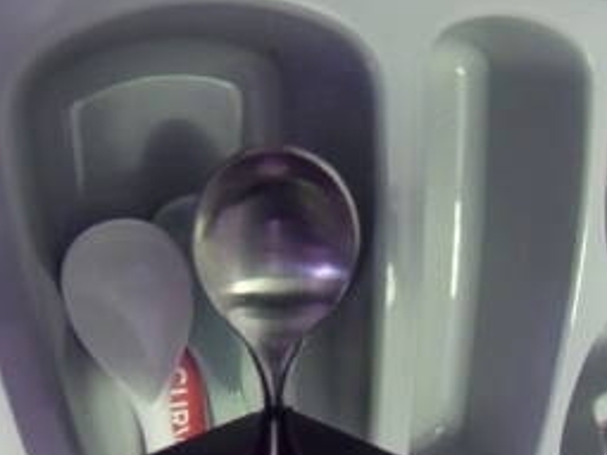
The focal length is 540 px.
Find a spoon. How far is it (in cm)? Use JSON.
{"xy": [124, 275], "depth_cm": 10.0}
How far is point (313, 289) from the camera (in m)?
0.09
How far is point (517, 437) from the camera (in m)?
0.13
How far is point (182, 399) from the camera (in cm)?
11.9
